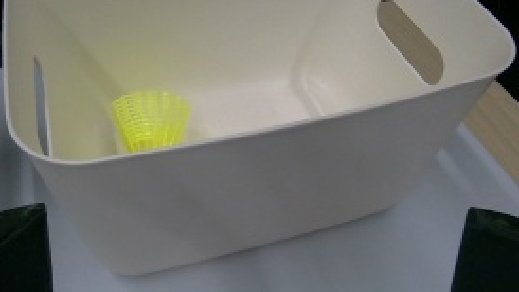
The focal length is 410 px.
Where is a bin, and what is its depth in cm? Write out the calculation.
Pixel: (264, 186)
Endpoints: (6, 116), (465, 116)
Span in pixels = 465 - 6 = 459 px
Actual span: about 23.6 cm
Depth = focal length * actual span / span in pixels = 410 * 23.6 / 459 = 21.1 cm
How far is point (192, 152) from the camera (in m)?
0.178
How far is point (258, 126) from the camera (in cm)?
37.4
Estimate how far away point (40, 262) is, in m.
0.082
